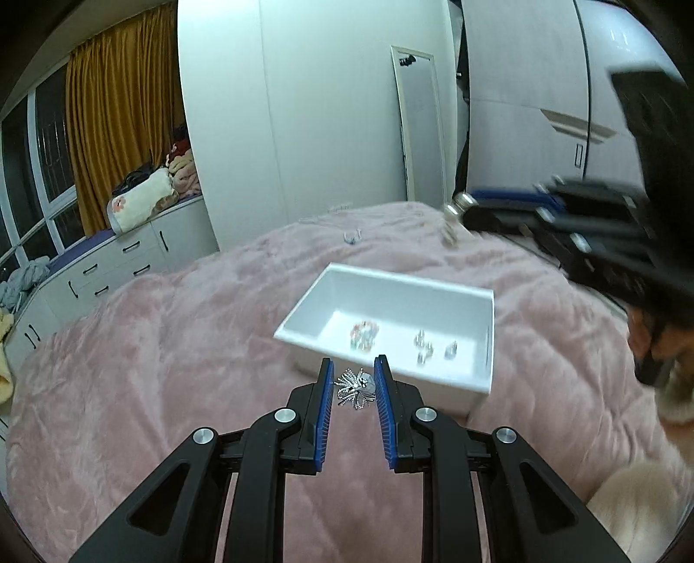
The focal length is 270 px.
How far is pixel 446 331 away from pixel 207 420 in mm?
419

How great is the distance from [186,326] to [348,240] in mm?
463

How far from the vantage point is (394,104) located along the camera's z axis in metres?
1.298

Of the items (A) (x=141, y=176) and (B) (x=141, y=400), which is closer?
(B) (x=141, y=400)

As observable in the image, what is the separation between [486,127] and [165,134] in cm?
220.2

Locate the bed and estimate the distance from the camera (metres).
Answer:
(174,368), 0.396 metres

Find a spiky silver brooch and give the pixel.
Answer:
(356, 387)

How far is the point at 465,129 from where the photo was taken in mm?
1587

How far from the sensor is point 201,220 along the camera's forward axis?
4.406 ft

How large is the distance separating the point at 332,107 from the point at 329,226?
2.844ft

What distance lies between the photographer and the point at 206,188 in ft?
3.362

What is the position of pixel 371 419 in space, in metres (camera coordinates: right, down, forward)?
(0.031, 0.169, 0.344)

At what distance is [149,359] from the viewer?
1.329 feet

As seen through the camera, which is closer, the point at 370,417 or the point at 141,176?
the point at 370,417

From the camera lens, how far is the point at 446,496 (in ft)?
0.153

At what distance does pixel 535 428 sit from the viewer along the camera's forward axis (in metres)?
0.283

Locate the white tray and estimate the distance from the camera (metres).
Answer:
(489, 342), 0.337 metres

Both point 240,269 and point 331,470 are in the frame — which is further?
point 240,269

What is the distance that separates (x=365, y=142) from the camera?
4.454 feet

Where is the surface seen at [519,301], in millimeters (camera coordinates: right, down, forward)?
(345, 6, 464)
